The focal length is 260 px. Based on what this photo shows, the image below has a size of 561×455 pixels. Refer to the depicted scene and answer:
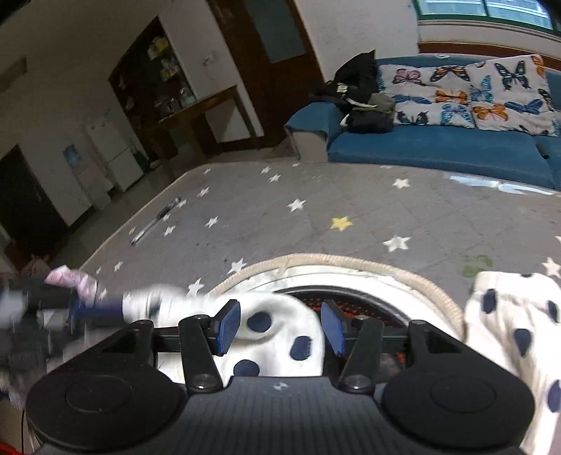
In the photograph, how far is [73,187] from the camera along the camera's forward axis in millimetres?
3485

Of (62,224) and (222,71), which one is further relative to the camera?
(62,224)

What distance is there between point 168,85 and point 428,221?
3830mm

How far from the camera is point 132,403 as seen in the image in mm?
43

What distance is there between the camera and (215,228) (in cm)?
39.3

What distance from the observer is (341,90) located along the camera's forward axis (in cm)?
125.3

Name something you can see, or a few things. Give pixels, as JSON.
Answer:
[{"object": "round rope-rimmed basket", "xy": [350, 260]}]

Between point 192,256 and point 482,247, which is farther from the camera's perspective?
point 192,256

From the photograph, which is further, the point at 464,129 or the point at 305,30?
the point at 305,30

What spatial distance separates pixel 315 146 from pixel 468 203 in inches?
44.22

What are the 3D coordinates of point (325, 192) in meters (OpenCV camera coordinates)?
(0.065, -0.071, 0.361)

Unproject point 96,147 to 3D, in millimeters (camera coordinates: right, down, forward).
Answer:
(-2997, -1557, 3299)

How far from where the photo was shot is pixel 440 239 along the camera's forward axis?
0.229 meters

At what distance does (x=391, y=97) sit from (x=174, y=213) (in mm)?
1450

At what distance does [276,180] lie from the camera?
0.443 metres

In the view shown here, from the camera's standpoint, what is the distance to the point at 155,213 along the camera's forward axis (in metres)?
0.545

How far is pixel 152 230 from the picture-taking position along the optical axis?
0.482 m

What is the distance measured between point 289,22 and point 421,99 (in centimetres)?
147.1
